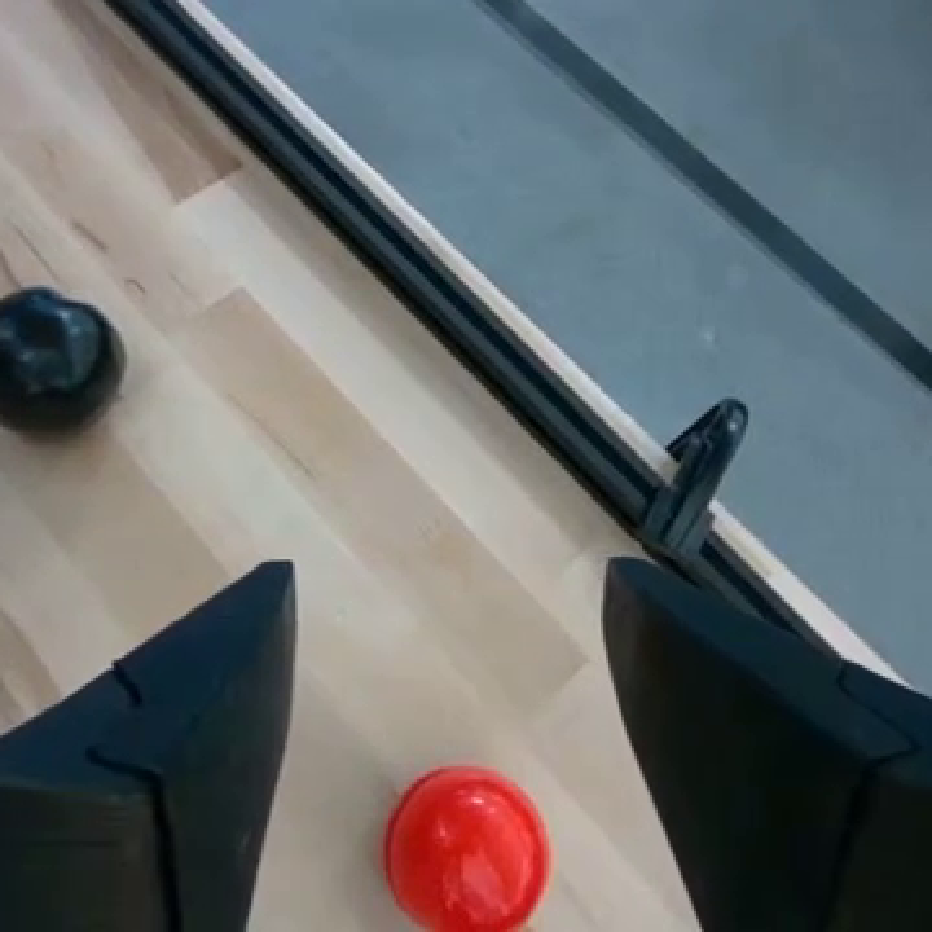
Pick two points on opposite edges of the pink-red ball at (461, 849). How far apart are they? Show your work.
Real span ≈ 5.5 cm
Edge pixels: (384, 849), (550, 849)
Span in pixels = 550 - 384 = 166 px
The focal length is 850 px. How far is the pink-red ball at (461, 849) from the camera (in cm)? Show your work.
Distance from the camera = focal length × real span / span in pixels = 850 × 5.5 / 166 = 28.2 cm
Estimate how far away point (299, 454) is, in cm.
35.9
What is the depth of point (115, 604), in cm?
32.5
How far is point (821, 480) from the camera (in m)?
1.410
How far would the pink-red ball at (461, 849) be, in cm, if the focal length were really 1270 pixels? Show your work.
Distance from the camera = focal length × real span / span in pixels = 1270 × 5.5 / 166 = 42.1 cm
